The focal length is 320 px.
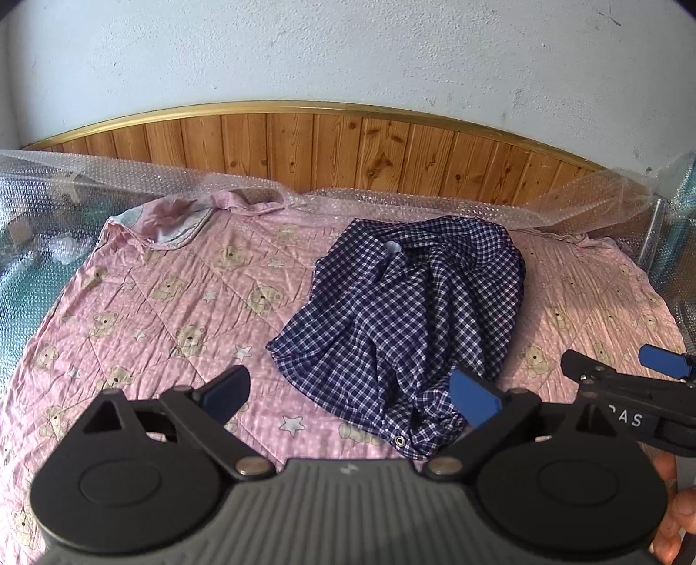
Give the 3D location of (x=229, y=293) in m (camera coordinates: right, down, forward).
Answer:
(-0.193, -0.001, 0.482)

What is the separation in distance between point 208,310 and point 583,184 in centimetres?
76.5

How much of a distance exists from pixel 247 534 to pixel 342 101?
61.4 cm

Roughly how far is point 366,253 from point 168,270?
34.7cm

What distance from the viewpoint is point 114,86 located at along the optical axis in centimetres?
42.4

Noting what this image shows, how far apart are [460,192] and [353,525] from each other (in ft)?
2.27

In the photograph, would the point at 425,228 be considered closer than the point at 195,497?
No

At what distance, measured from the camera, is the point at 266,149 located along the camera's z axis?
56.9cm

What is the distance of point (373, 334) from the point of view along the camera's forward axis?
1.201 ft

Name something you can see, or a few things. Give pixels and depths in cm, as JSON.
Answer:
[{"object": "metal eyelet", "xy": [399, 440], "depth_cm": 33.5}, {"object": "bubble wrap", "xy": [435, 207], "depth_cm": 63.0}, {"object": "checked shirt", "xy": [405, 322], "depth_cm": 37.2}]

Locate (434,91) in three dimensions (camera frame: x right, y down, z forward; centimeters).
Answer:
(15.2, -37.1, 49.5)

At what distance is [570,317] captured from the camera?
0.51 metres

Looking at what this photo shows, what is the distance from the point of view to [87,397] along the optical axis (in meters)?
0.32

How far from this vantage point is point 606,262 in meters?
0.63

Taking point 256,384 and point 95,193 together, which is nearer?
point 256,384

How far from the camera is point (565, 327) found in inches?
19.27

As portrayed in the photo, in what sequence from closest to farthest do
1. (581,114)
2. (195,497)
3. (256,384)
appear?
(195,497)
(256,384)
(581,114)

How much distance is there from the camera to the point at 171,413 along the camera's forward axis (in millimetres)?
76
